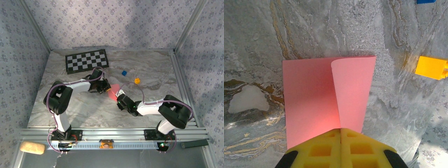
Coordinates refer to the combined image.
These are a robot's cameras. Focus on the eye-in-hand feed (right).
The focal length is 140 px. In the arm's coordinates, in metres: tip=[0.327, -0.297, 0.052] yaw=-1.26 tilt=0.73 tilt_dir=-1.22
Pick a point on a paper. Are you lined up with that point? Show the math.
Paper: pixel (311, 101)
Going straight down, the gripper lands at: (313, 113)
Gap right in the image ≈ 0.000 m
Gap up in the image ≈ 0.012 m
Image right, in the arm's axes = (cos(yaw), sin(yaw)) = (cos(-1.26), sin(-1.26)) = (0.306, -0.952)
Image up, in the arm's axes = (-sin(yaw), cos(yaw)) = (0.952, 0.306)
Move = gap right · image right + gap up · image up = 0.000 · (0.306, -0.952) + 0.012 · (0.952, 0.306) = (0.011, 0.004) m
Target = tip + move = (0.327, -0.297) + (0.011, 0.004) = (0.338, -0.293) m
Distance to move = √(0.011² + 0.004²) = 0.012 m
Lined up (within 0.02 m)? 0.012 < 0.02, so yes
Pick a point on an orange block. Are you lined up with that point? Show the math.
Orange block: pixel (431, 67)
Going straight down, the gripper lands at: (313, 113)
Gap right in the image ≈ 0.207 m
Gap up in the image ≈ 0.004 m
Image right, in the arm's axes = (cos(yaw), sin(yaw)) = (cos(-1.26), sin(-1.26)) = (0.306, -0.952)
Image up, in the arm's axes = (-sin(yaw), cos(yaw)) = (0.952, 0.306)
Move = gap right · image right + gap up · image up = 0.207 · (0.306, -0.952) + 0.004 · (0.952, 0.306) = (0.067, -0.196) m
Target = tip + move = (0.327, -0.297) + (0.067, -0.196) = (0.394, -0.493) m
Distance to move = √(0.067² + (-0.196)²) = 0.207 m
Lined up (within 0.02 m)? 0.207 ≥ 0.02, so no
